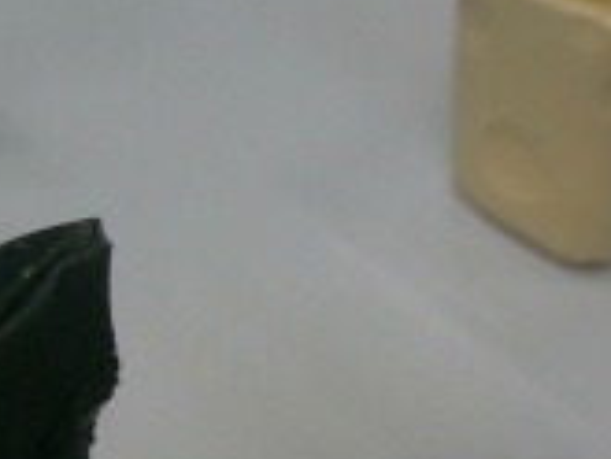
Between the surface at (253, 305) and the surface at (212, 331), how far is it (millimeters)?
~18 mm
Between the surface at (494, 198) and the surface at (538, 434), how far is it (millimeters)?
~94 mm
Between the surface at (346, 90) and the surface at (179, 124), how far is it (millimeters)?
~82 mm
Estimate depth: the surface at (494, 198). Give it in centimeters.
~30.8 cm
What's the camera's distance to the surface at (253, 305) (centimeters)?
~30.7 cm
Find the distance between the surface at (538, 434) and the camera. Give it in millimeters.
~256 mm
